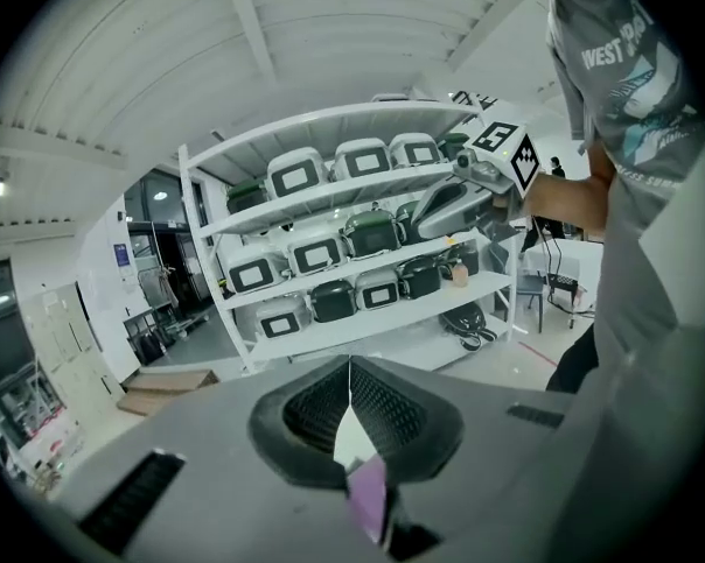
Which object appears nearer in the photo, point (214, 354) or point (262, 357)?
point (262, 357)

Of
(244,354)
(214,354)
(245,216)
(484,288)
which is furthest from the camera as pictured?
(214,354)

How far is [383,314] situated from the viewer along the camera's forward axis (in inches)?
45.03

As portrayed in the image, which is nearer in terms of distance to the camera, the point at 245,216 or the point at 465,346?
the point at 245,216

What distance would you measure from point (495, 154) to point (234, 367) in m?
2.418

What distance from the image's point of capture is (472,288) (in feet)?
3.766

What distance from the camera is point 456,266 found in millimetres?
1161

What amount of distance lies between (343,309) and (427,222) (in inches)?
40.45

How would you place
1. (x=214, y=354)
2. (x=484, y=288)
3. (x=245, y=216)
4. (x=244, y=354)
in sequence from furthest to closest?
(x=214, y=354)
(x=484, y=288)
(x=244, y=354)
(x=245, y=216)

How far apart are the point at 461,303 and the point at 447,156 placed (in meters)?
0.969

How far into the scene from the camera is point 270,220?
1.156 meters

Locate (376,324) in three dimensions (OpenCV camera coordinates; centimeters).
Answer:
(14.6, 26.5, 105.5)

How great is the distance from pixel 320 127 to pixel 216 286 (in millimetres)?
1083

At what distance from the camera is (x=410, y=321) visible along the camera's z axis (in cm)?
101.3

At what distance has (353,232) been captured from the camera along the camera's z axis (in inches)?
36.51

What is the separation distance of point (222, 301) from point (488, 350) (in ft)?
6.458

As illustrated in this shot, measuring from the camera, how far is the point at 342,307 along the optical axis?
117.7 centimetres

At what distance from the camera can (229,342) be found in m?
2.103

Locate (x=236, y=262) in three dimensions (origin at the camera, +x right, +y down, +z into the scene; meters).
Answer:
(-0.623, -0.096, 0.836)

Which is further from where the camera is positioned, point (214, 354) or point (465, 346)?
point (214, 354)

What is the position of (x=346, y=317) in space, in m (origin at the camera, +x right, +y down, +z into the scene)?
(-0.044, 0.250, 1.196)

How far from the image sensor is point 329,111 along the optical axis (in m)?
0.684

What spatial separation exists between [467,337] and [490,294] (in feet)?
2.610
